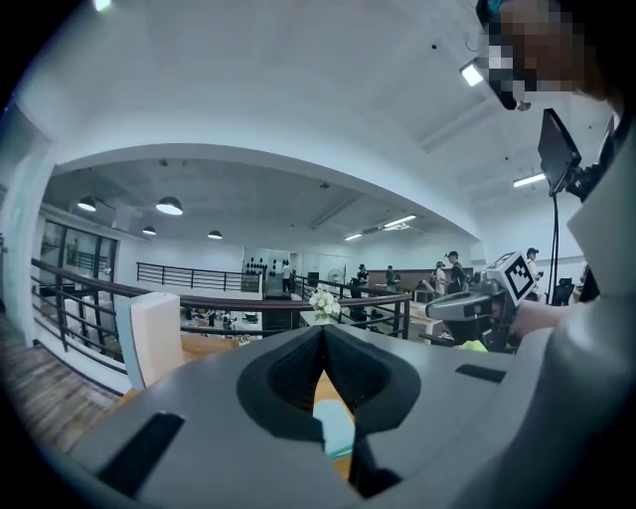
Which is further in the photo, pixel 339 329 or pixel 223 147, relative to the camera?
pixel 223 147

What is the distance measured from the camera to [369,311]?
7.969 feet

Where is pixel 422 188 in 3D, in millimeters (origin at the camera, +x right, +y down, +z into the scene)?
(1513, -960, 1848)

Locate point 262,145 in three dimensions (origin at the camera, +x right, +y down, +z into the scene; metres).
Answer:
(-0.459, -0.877, 1.021)

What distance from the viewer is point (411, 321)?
61.34 inches

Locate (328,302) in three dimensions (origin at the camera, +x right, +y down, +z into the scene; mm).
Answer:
(44, 243, 721)

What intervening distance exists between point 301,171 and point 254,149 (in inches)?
17.91

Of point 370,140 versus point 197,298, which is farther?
point 370,140

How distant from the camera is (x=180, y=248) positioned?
4.47m

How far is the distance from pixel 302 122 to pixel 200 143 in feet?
3.13

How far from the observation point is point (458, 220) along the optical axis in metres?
2.27

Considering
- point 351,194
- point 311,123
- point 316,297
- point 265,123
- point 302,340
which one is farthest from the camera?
point 351,194

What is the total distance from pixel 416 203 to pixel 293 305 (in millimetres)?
1904

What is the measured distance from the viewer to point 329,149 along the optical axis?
127.1 centimetres

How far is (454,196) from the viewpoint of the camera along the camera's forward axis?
2.37m

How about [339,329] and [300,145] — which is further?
[300,145]

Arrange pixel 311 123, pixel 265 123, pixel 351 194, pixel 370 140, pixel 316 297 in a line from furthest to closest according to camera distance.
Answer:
pixel 351 194, pixel 370 140, pixel 311 123, pixel 265 123, pixel 316 297

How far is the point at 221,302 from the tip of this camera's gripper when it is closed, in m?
1.05

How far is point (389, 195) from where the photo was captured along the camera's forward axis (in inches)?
63.14

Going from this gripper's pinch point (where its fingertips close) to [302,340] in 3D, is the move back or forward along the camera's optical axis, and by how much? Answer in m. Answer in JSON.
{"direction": "back", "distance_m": 0.023}

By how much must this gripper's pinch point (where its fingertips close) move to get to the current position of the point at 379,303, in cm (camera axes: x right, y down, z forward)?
(56.7, 43.1, 124.7)

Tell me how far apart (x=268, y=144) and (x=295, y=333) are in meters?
1.40

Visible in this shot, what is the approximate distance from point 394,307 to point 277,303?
162.5 cm

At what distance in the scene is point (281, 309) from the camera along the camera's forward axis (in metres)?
1.03

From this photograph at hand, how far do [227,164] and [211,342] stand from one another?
341.1 cm

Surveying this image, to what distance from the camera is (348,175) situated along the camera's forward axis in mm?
1322

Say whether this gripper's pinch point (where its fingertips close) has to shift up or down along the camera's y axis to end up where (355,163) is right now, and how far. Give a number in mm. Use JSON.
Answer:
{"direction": "up", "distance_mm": 973}
